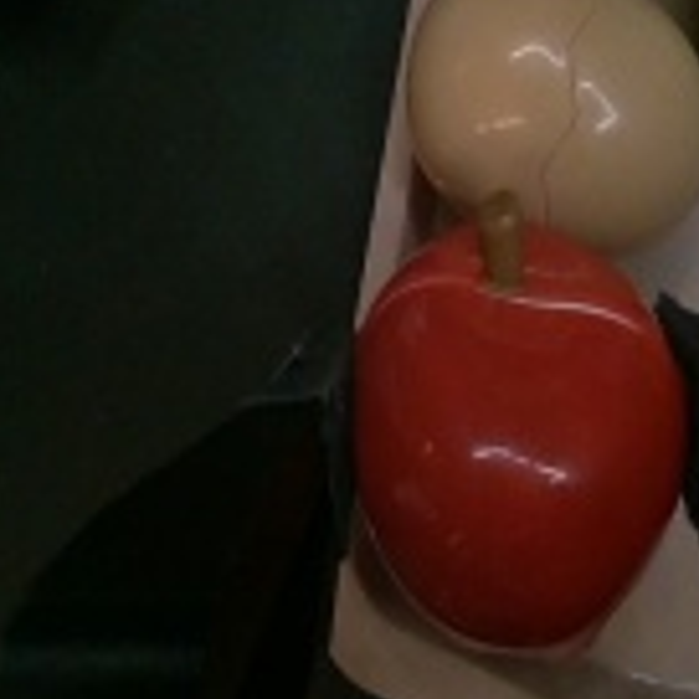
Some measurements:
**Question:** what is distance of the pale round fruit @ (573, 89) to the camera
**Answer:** Around 13.1 cm

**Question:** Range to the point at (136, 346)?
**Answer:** Around 18.9 cm

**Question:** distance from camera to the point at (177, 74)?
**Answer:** Around 18.3 cm

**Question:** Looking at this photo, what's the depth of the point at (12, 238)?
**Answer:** Around 19.1 cm

